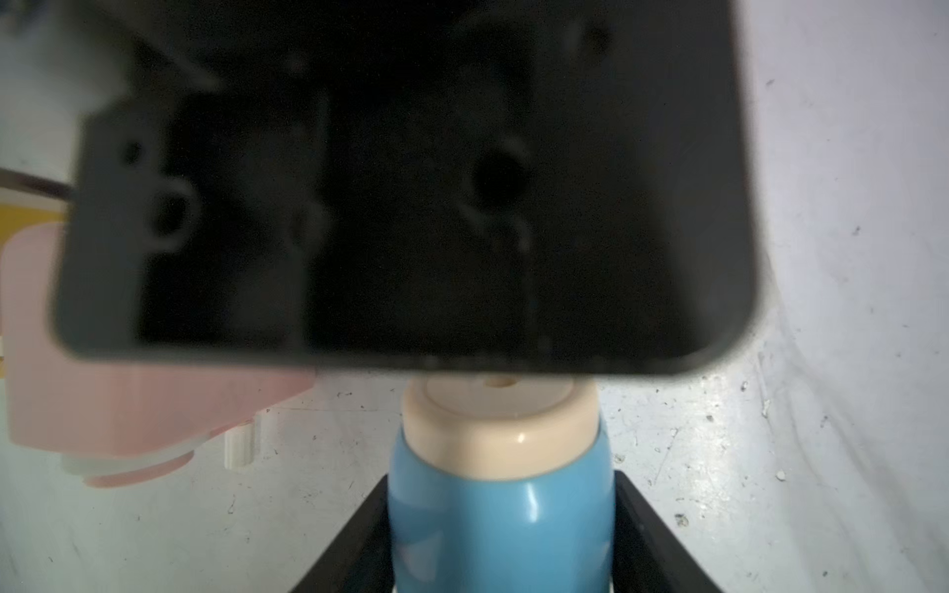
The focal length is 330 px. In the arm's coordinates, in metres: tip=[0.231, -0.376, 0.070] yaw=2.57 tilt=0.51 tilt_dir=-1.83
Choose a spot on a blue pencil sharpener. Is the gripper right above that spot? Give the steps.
Blue pencil sharpener: pixel (501, 518)
Going straight down, the gripper lands at: (484, 484)
Error right in the image ≈ 0.008 m
Error up in the image ≈ 0.012 m, after correcting for the viewing angle (in raw pixels, the point is below the landing spot)
Image right, in the arm's axes = (cos(yaw), sin(yaw)) = (cos(2.57), sin(2.57)) = (-0.841, 0.541)
Image up, in the arm's axes = (-sin(yaw), cos(yaw)) = (-0.541, -0.841)
Move = error right × image right + error up × image up = 0.008 × (-0.841, 0.541) + 0.012 × (-0.541, -0.841) = (-0.013, -0.006) m
Target = tip + move = (0.231, -0.376) + (-0.013, -0.006) = (0.218, -0.382) m
Distance to move = √((-0.013)² + (-0.006)²) = 0.014 m
Lined up (within 0.02 m)? 0.014 < 0.02, so yes
